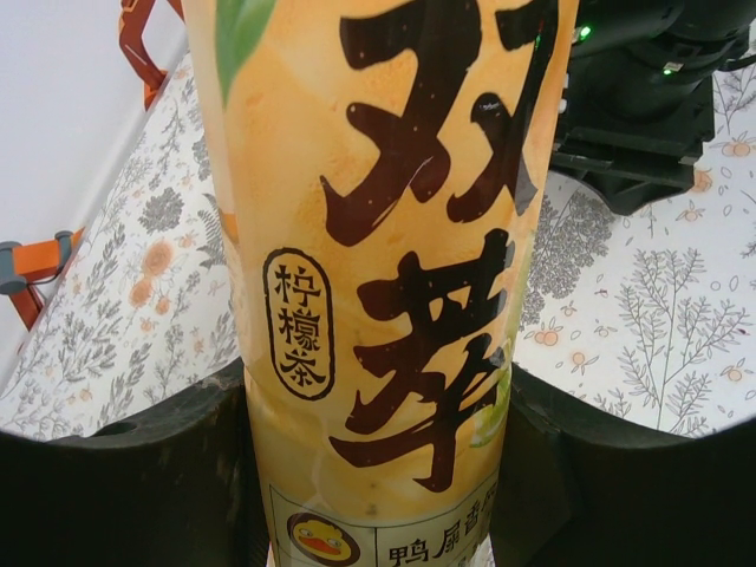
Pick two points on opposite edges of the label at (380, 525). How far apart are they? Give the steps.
True span ≈ 4.6 cm
Edge pixels: (275, 531), (490, 519)
Span in the image = √((490 − 275)² + (531 − 519)²) = 215 px
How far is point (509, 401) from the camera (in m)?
0.091
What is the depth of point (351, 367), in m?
0.068
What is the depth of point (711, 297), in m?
0.325
